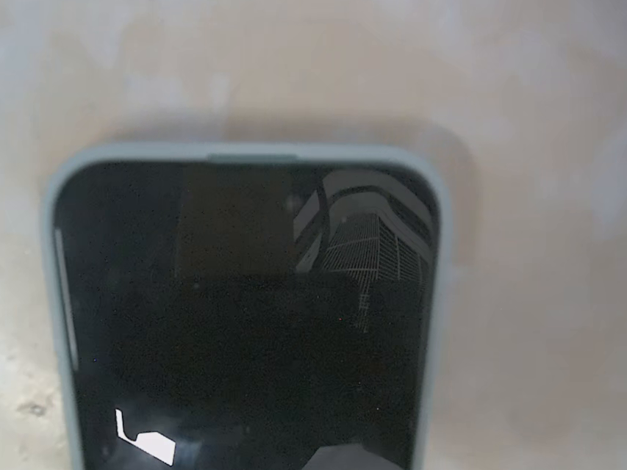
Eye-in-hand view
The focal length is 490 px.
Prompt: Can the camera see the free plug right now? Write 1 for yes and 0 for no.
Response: 0

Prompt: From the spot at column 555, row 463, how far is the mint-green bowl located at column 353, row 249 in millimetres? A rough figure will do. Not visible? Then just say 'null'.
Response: null

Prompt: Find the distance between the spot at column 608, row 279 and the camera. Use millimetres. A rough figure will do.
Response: 116 mm

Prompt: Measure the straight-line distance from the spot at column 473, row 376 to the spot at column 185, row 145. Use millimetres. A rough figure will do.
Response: 80 mm

